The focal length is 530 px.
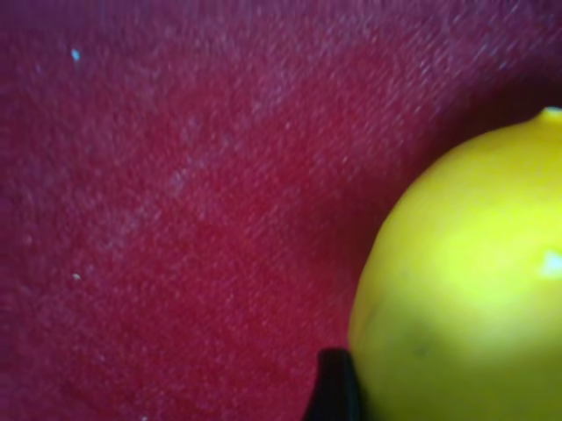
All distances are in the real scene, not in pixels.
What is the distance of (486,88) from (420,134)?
2.1 cm

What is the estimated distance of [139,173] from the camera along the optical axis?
15.5 cm

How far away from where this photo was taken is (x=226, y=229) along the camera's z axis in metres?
0.161

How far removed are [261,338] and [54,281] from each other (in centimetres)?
6.7

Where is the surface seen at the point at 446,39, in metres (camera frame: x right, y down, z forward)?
(0.043, -0.047, 0.145)

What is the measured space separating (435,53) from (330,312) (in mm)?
83

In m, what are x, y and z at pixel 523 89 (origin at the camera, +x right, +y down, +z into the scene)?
(0.066, -0.034, 0.149)

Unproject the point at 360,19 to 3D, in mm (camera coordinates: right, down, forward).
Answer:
(20, -52, 143)

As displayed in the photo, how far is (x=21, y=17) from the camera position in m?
0.143

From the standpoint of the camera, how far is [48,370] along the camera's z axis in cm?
17.4

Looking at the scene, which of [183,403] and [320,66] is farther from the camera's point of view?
[183,403]

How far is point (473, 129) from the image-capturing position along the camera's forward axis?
0.152 m

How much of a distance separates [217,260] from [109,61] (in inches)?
2.53

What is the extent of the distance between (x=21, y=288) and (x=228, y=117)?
0.084 metres

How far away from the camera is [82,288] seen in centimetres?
16.6

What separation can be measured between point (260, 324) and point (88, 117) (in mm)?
81

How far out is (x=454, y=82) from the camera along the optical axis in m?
0.148

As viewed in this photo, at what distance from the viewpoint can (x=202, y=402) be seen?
178mm

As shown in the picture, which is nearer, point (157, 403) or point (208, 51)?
point (208, 51)

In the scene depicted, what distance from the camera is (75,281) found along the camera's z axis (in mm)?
165
